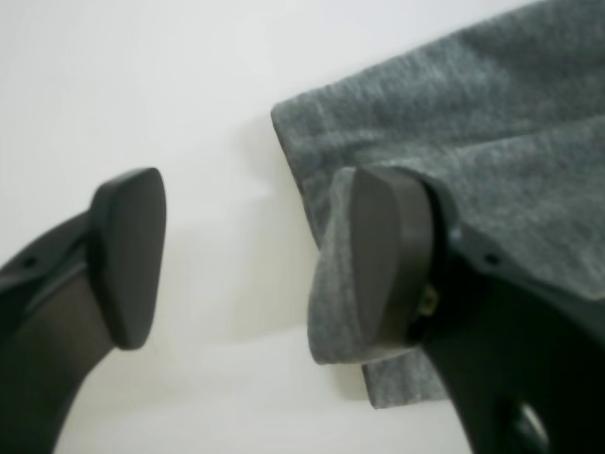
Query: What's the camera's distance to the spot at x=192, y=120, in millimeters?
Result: Around 222 mm.
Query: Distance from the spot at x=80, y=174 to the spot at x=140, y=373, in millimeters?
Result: Around 132 mm.
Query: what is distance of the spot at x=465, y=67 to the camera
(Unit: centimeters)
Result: Around 17.3 cm.
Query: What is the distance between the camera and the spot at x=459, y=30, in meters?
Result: Around 0.172 m.
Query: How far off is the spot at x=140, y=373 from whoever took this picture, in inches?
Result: Around 10.4 in.
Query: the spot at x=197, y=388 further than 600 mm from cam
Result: No.
